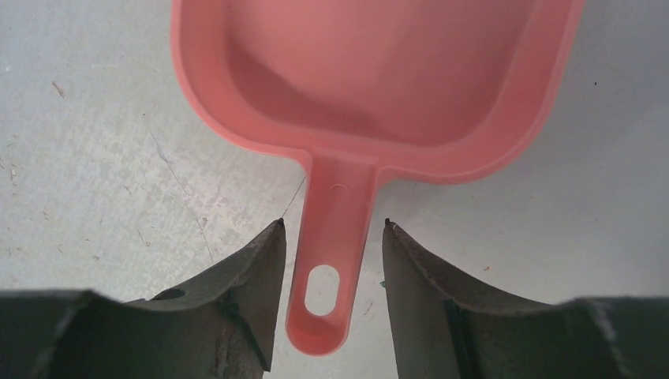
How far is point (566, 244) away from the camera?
0.555 ft

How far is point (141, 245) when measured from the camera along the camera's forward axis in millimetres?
183

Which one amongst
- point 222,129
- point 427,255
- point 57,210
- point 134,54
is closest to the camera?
point 427,255

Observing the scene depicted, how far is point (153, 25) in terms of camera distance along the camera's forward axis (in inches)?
5.73

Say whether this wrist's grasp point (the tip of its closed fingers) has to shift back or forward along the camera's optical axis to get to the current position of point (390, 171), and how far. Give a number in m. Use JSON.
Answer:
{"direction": "back", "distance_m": 0.025}

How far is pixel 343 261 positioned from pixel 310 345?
37mm

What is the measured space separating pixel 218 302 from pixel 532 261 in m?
0.164

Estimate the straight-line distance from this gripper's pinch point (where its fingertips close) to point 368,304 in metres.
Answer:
0.063

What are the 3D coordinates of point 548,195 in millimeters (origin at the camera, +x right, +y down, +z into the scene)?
(101, 3, 161)

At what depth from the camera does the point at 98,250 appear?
18.5cm

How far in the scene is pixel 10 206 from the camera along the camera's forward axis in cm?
17.9

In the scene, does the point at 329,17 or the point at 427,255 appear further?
the point at 329,17

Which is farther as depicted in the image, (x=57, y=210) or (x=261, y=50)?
(x=57, y=210)

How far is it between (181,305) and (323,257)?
0.074 meters

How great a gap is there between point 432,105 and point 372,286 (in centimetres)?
9.8

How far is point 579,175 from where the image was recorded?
0.157 metres

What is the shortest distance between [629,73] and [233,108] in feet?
0.545

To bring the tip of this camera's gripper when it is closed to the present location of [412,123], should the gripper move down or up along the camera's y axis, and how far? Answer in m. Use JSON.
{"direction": "up", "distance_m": 0.046}

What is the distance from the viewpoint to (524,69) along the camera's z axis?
0.135 meters

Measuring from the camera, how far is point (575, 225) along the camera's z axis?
0.543ft

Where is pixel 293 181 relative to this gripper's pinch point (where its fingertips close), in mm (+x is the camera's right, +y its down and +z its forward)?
(-20, -21, 17)

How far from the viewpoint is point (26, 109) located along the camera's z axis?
16.1 cm

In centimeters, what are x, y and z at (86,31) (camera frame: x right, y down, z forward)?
(-11.0, -7.0, 14.8)

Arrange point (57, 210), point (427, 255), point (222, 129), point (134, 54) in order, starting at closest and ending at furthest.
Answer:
point (427, 255) < point (222, 129) < point (134, 54) < point (57, 210)

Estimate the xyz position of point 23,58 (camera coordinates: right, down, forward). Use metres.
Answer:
(-0.143, -0.059, 0.153)

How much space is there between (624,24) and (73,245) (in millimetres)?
283
